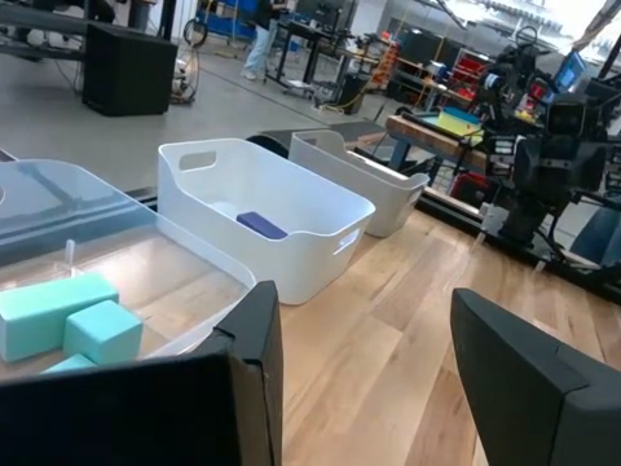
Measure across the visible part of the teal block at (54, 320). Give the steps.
Real size ~ 4.0 cm
Opposite edges: (43, 282), (61, 345)
Apparent size = sqrt((61 - 43)**2 + (345 - 282)**2) = 66 px
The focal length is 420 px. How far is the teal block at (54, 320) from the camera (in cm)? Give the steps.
Distance = focal length * real size / apparent size = 420 * 4.0 / 66 = 25.5 cm
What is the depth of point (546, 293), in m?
0.623
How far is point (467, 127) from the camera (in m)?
2.067
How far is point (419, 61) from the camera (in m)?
4.021
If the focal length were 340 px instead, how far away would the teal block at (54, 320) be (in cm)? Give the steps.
Distance = focal length * real size / apparent size = 340 * 4.0 / 66 = 20.6 cm
